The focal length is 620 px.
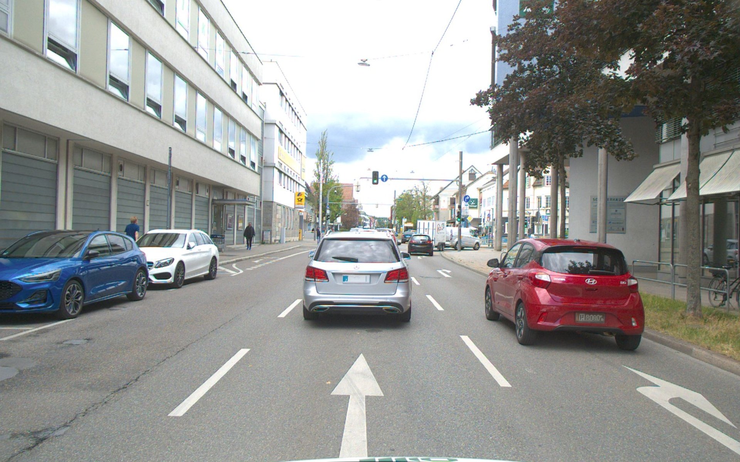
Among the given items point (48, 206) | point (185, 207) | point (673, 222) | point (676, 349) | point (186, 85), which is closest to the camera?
point (676, 349)

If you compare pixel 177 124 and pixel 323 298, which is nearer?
pixel 323 298

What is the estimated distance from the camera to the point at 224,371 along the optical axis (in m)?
6.68

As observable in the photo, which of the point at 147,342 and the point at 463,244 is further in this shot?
the point at 463,244

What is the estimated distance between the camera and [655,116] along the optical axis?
34.8 feet

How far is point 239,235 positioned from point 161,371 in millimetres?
38200

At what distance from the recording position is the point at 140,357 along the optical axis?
737cm

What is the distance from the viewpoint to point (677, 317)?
10927mm

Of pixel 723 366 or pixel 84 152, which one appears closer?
pixel 723 366

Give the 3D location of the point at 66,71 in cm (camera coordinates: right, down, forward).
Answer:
(-849, -408, 1707)

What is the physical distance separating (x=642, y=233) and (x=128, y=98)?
23101mm

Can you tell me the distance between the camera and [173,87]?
26667mm

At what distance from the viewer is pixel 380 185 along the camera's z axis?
50.5m

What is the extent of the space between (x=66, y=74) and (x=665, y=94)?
49.3ft

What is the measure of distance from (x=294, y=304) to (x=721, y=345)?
25.1 ft

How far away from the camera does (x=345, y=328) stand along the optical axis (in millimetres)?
9720

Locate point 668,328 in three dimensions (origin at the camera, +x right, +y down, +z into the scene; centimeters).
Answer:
(470, 155, 999)

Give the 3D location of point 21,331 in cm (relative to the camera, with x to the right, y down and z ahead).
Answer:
(-534, 150, 935)

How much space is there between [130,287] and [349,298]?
5.75 metres

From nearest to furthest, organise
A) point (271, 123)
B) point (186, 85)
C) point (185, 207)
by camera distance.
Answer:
point (186, 85), point (185, 207), point (271, 123)

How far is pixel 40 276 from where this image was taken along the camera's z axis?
999cm

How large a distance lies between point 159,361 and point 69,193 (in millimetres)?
14292

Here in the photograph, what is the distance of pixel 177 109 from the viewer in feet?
96.2
